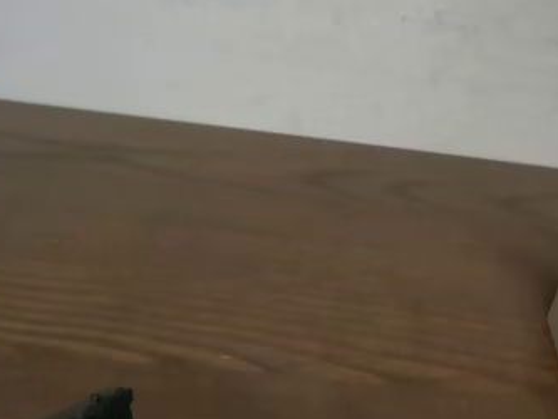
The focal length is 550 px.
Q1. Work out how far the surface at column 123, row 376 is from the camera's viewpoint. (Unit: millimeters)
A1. About 321 mm.

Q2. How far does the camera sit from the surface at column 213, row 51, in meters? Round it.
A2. About 0.59 m.

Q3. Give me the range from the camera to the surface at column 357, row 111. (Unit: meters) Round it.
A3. About 0.60 m.

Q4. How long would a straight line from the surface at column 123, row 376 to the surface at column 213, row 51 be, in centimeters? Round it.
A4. About 37 cm.

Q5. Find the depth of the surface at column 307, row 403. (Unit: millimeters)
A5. About 303 mm.

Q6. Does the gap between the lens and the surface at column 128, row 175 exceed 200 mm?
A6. Yes.

